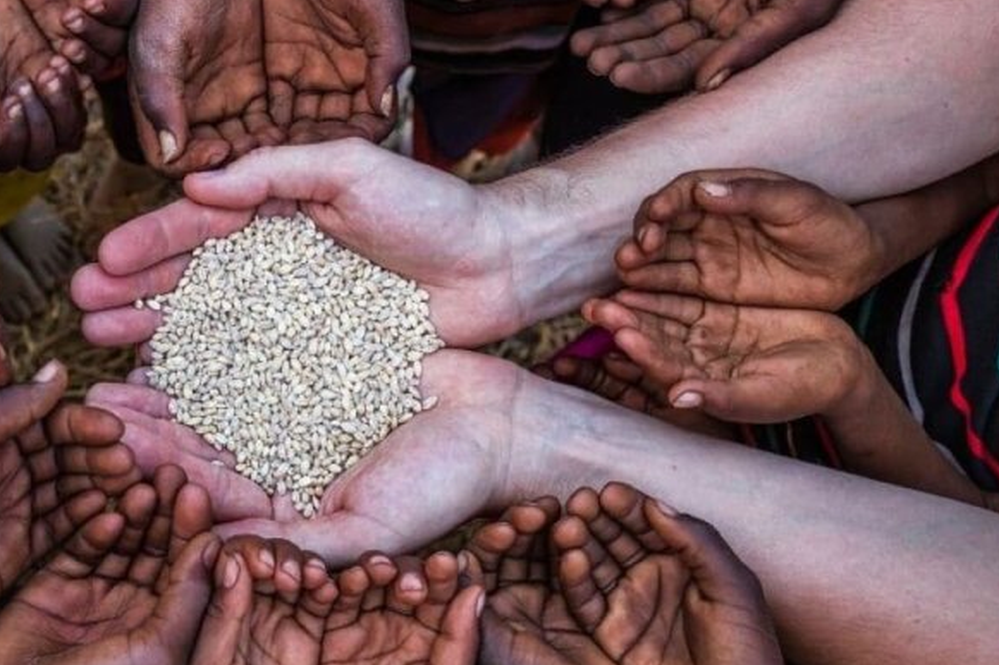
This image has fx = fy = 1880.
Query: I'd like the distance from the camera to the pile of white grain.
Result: 29.7in
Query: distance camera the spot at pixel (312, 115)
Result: 30.3in
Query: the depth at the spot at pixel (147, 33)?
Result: 28.3in
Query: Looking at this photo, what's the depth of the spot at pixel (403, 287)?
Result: 30.0in
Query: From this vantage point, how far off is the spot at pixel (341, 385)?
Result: 29.4in
